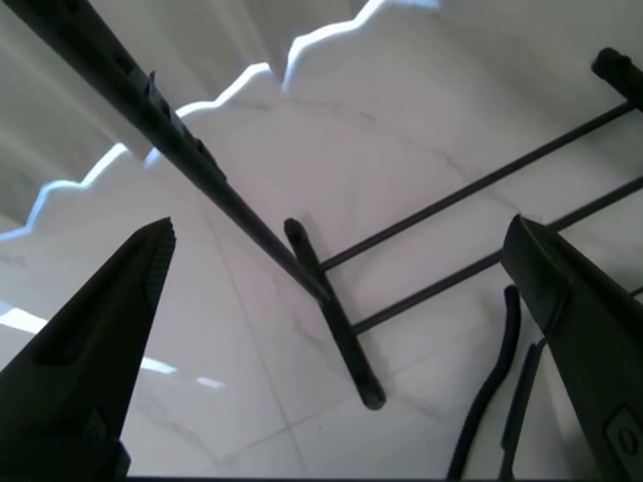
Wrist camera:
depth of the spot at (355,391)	77 centimeters
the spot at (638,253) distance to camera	74 centimeters
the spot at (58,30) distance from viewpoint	26 centimeters
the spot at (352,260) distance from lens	87 centimeters
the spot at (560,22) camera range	97 centimeters
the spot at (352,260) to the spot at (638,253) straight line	48 centimeters
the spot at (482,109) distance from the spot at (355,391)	63 centimeters
